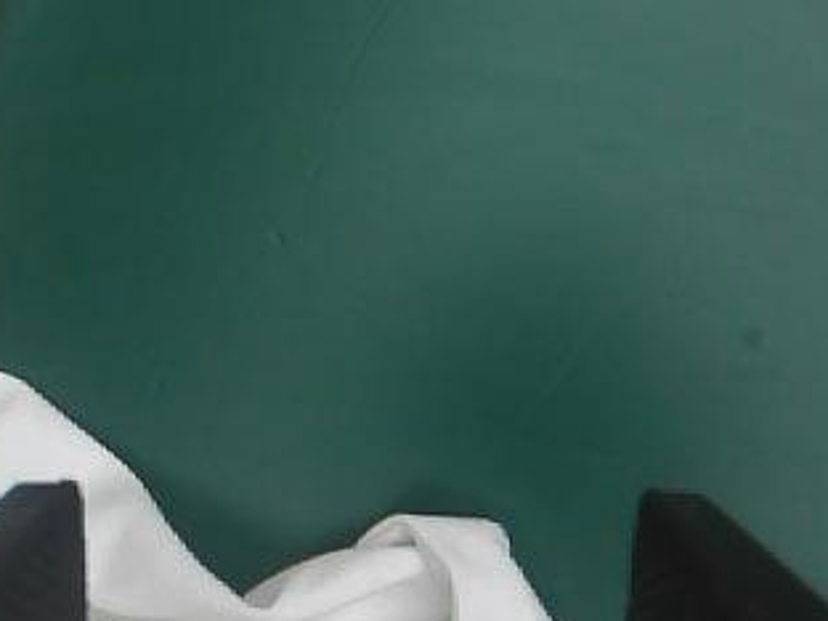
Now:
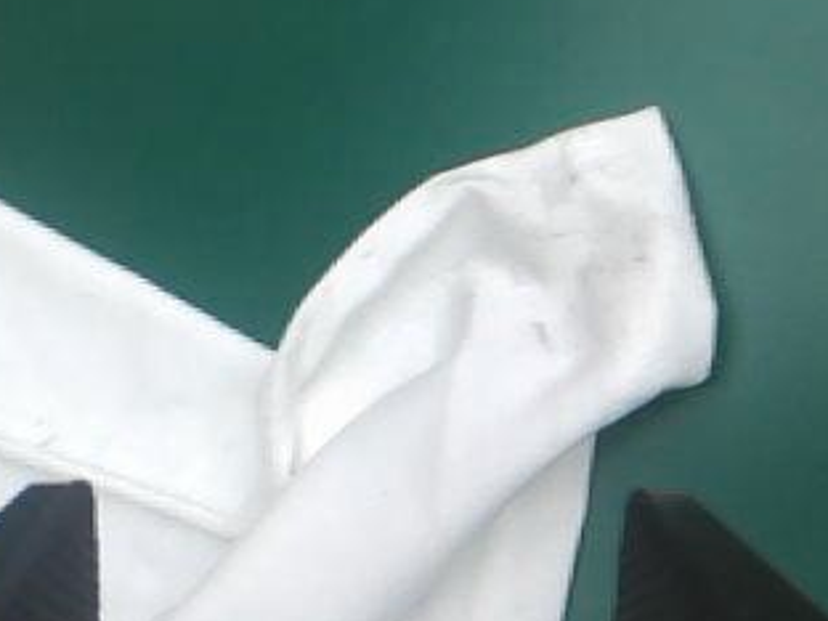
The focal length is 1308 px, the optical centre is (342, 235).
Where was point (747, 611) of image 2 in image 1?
on the gripper
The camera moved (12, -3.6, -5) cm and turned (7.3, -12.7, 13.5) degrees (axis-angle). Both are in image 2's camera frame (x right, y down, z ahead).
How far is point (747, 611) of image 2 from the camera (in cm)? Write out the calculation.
Match in image 1: it moves with the camera, so can't triangulate
Depth ≈ 9.4 cm
